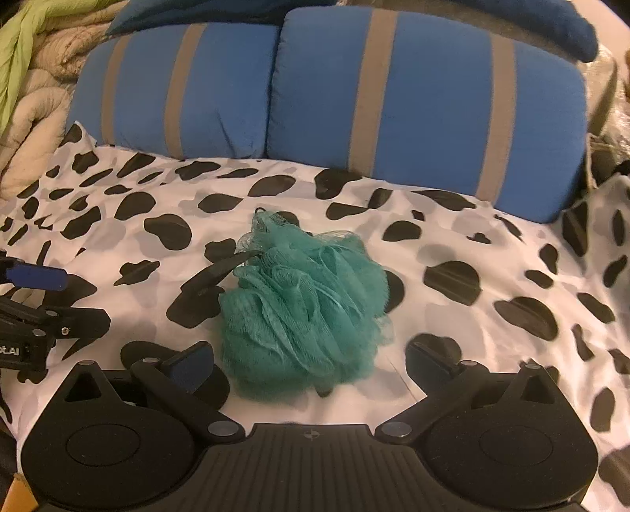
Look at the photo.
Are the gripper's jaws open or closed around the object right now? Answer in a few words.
Open, not gripping it
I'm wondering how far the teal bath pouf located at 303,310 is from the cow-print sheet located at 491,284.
0.243 metres
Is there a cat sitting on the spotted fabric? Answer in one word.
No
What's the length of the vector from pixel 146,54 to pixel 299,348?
0.681 metres
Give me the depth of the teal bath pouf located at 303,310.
0.163 metres
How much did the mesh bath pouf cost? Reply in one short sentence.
I can't tell its price from the photo.
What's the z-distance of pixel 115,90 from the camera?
0.467 metres
